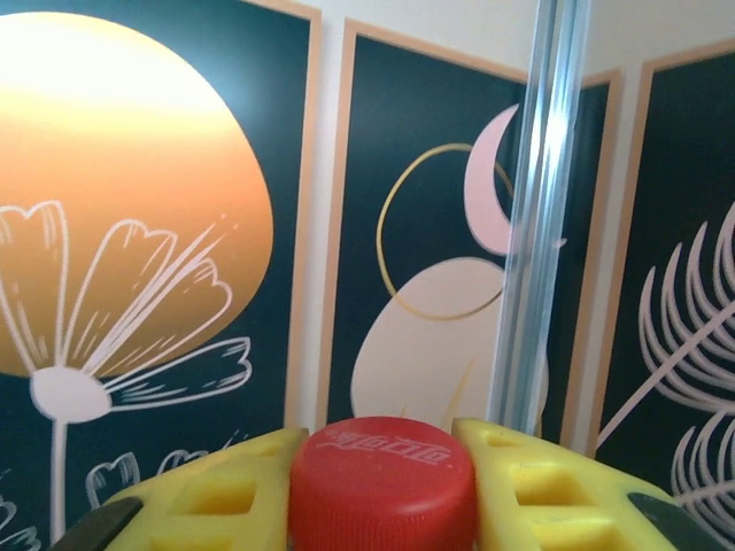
> i need the depth for the point at (160, 80)
Give it in m. Tell me briefly.
0.335 m or so.
> How far does the red-capped bottle at pixel (379, 460) lie from the point of view of this shot, in m? Tell me briefly.
The camera is 0.080 m from the red-capped bottle at pixel (379, 460).
> Tell me the distance from the viewpoint to the point at (439, 84). Give it in m. Tell me briefly.
It's roughly 0.446 m from the lens.
